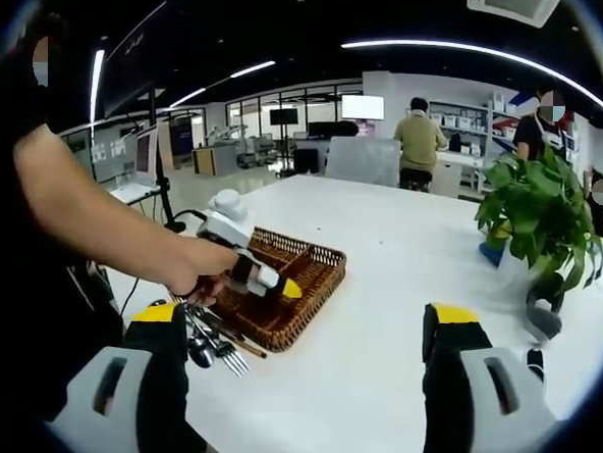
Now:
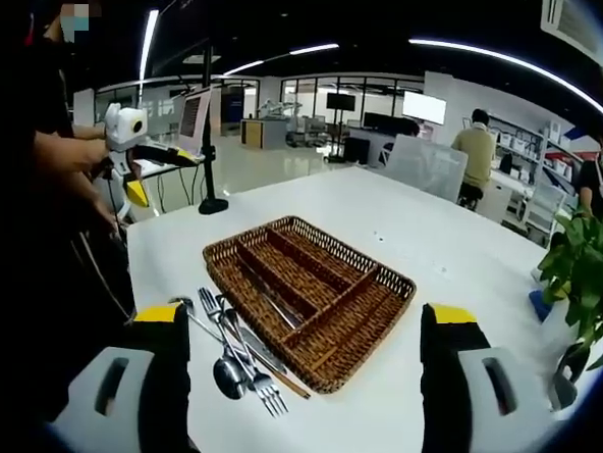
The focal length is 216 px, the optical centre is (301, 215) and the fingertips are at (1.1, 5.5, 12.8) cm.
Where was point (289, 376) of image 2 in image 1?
[247, 342]
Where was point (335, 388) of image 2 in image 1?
[287, 346]
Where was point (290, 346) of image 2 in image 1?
[246, 319]
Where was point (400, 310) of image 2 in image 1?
[331, 274]
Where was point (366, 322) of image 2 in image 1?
[307, 292]
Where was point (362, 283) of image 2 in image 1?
[298, 261]
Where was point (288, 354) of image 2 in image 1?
[245, 325]
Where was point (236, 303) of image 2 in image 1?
[200, 295]
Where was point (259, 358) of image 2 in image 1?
[221, 332]
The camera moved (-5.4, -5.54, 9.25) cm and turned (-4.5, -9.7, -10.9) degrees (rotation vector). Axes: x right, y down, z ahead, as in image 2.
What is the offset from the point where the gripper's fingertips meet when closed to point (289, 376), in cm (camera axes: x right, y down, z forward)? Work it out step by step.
In image 1: (247, 342)
Lens distortion: too large to triangulate
Depth ≈ 23.7 cm
Right of the camera ≈ -1.6 cm
Down from the camera ≈ 22.4 cm
Offset = (right, down, depth) - fingertips = (-1.6, 22.4, 23.7) - (1.1, 5.5, 12.8) = (-2.7, 16.9, 10.9) cm
Between the fingers? no
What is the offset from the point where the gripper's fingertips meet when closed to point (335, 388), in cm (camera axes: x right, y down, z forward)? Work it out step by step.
In image 1: (287, 346)
Lens distortion: too large to triangulate
Depth ≈ 21.2 cm
Right of the camera ≈ 4.5 cm
Down from the camera ≈ 22.6 cm
Offset = (right, down, depth) - fingertips = (4.5, 22.6, 21.2) - (1.1, 5.5, 12.8) = (3.4, 17.1, 8.4) cm
Between the fingers? no
